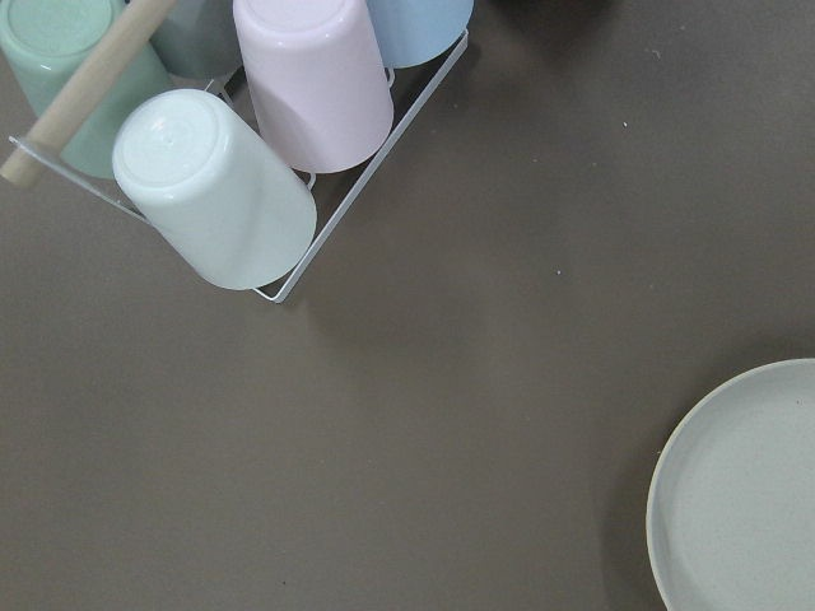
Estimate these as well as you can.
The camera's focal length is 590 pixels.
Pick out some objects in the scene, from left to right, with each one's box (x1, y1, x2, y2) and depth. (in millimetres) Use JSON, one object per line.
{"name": "green cup", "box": [0, 0, 172, 178], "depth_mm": 260}
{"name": "white cup", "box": [113, 89, 316, 289], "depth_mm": 244}
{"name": "pink cup", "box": [233, 0, 393, 173], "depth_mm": 267}
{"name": "blue cup", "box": [367, 0, 474, 67], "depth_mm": 309}
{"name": "white plate", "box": [647, 359, 815, 611], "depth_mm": 364}

